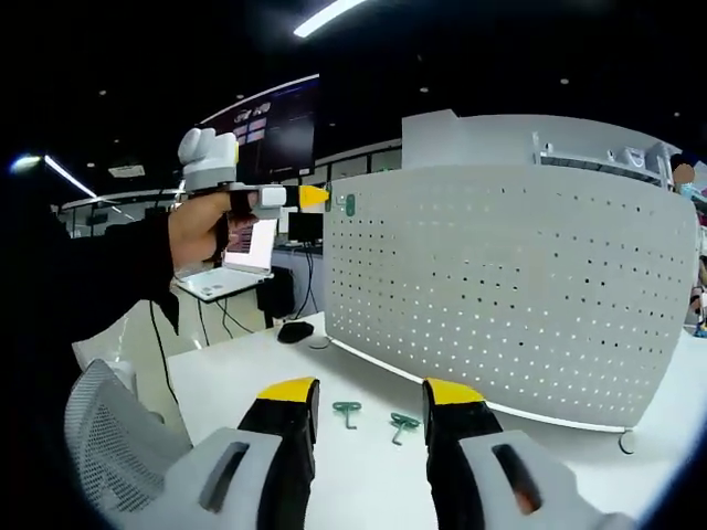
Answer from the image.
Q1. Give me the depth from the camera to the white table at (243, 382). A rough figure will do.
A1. 36 centimeters

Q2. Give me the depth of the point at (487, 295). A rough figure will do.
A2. 30 centimeters

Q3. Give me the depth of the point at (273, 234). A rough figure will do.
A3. 71 centimeters

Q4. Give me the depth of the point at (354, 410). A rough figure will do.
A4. 32 centimeters

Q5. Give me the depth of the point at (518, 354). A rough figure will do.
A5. 27 centimeters

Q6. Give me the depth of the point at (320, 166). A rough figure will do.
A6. 467 centimeters

